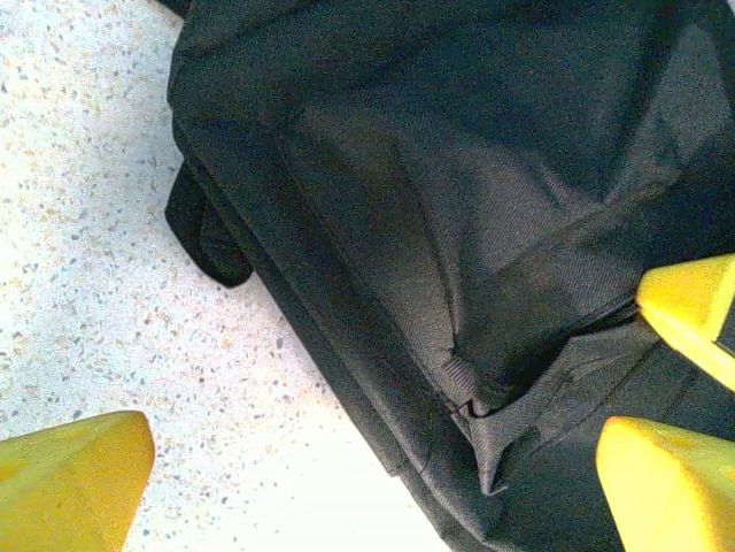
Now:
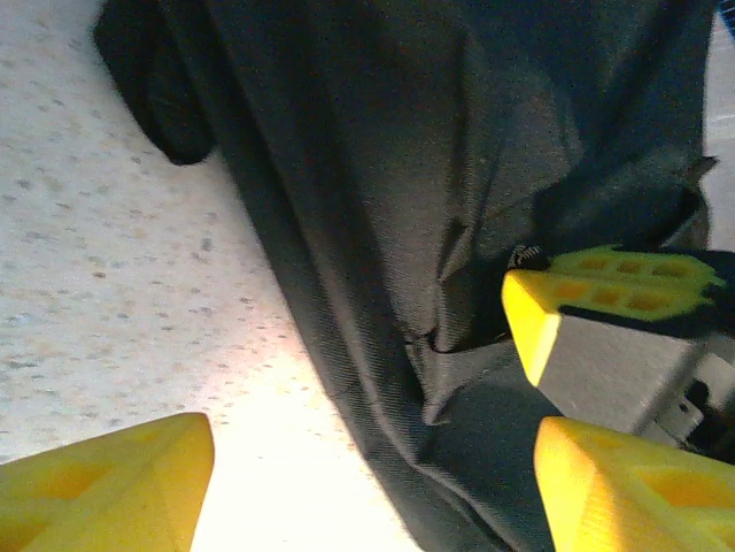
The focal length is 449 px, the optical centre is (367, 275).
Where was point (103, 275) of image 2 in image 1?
[205, 379]
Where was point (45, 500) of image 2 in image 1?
on the gripper
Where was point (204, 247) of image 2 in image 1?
[278, 346]
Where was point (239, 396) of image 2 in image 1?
[326, 471]
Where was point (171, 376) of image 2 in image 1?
[265, 457]
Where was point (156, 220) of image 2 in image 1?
[238, 330]
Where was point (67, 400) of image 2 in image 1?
[188, 483]
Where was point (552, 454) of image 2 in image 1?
on the gripper
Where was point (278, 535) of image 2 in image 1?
out of view
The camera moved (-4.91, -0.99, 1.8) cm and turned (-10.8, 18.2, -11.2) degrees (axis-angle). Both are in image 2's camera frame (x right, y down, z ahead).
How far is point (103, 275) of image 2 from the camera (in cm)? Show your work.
Same point in image 1: (205, 379)
Lens distortion: small
Without the rotation = (205, 379) rotated by (10.8, -18.2, 11.2) degrees = (9, 249)
Disparity in x = 9 - 103 = -94 px
Pixels from centre = 9 - 367 = -358 px
Depth = (focal length * move right - pixels from centre * move ahead) / disparity = (449 * (-4.91) - (-358) * 1.8) / (-94) = (-2204.59 - (-644.4)) / (-94) = -1560.19 / (-94) = 16.6 cm
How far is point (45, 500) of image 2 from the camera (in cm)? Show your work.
Same point in image 1: it moves with the camera, so can't triangulate
Depth: about 6.1 cm
